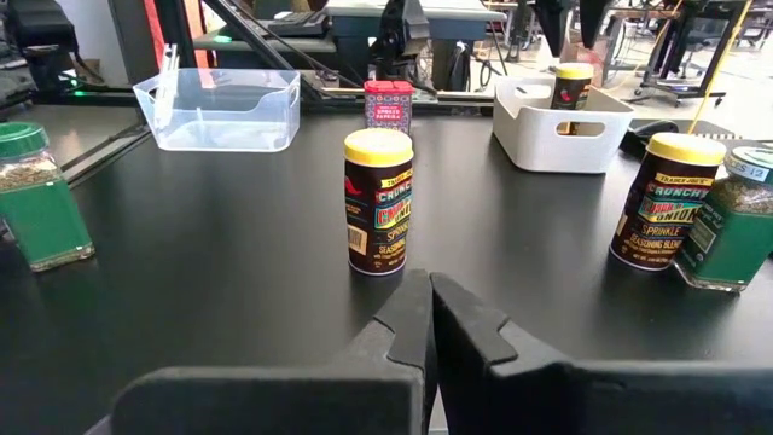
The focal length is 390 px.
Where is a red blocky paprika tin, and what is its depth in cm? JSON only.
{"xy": [388, 94], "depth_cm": 55.0}
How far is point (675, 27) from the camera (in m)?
3.715
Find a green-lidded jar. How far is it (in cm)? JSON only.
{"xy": [39, 209], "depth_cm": 29.7}
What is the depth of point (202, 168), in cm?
50.4
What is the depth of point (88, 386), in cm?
23.3
